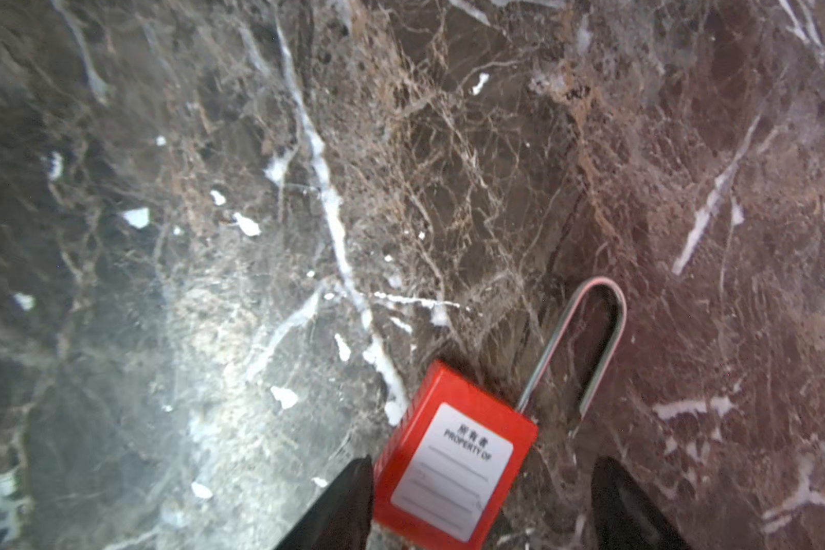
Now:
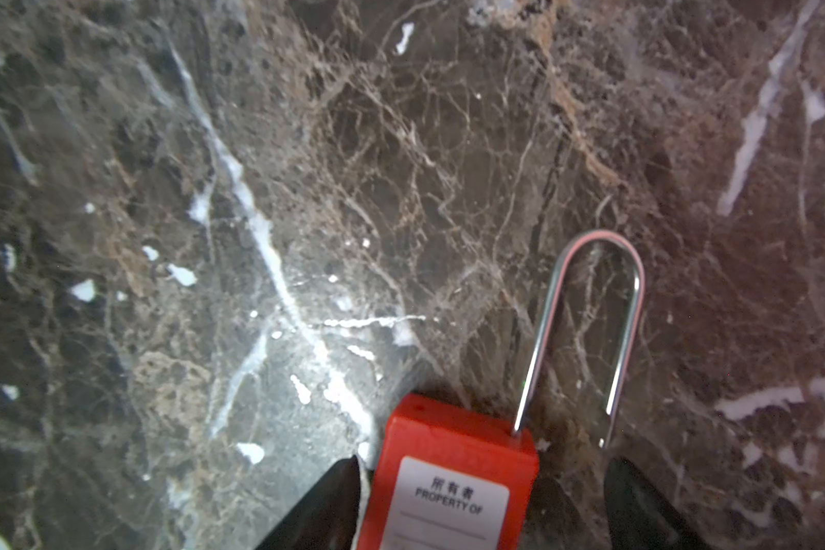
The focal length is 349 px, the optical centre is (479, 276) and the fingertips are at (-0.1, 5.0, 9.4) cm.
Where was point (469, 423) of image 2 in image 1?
[490, 393]
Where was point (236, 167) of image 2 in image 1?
[318, 144]
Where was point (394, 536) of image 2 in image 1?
[419, 465]
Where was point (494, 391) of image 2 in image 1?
[503, 374]
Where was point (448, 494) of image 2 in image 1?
[469, 439]
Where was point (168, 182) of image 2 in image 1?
[250, 139]
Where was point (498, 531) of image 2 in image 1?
[498, 476]
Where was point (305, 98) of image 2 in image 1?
[391, 104]
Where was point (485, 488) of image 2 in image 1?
[497, 441]
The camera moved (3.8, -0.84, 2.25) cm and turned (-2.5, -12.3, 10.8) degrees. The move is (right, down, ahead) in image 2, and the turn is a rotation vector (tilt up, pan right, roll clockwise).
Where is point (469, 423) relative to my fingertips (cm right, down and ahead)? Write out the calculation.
Match in image 1: (490, 393)
Lens distortion: small
With the camera's turn undone = (490, 393) rotated by (2.5, 12.3, -10.8) degrees = (587, 369)
Shift in x = 587 - 469 = 118 px
Pixels from centre = 587 - 479 = 108 px
Depth = (focal length * move right - pixels from centre * move ahead) / shift = (349 * 3.8 - 108 * 2.25) / 118 = (1326.2 - 243) / 118 = 1083.2 / 118 = 9.2 cm
Right of the camera ~ -0.3 cm
Down from the camera ~ 3.6 cm
From the fingertips = (right, down, depth) - fingertips = (-0.3, 3.6, 9.2) - (-0.1, 5.0, 9.4) = (-0.2, -1.4, -0.2) cm
Would closing now pinch that exact spot? maybe
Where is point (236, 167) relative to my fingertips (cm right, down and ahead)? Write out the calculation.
Match in image 1: (318, 144)
Lens distortion: small
With the camera's turn undone = (318, 144) rotated by (2.5, 12.3, -10.8) degrees = (379, 161)
Shift in x = 379 - 236 = 143 px
Pixels from centre = 379 - 479 = -100 px
Depth = (focal length * move right - pixels from centre * move ahead) / shift = (349 * 3.8 - (-100) * 2.25) / 143 = (1326.2 - (-225)) / 143 = 1551.2 / 143 = 10.8 cm
Right of the camera ~ -7.5 cm
Down from the camera ~ -3.2 cm
From the fingertips = (right, down, depth) - fingertips = (-7.5, -3.2, 10.8) - (-0.1, 5.0, 9.4) = (-7.4, -8.2, 1.4) cm
Would closing now pinch that exact spot? no
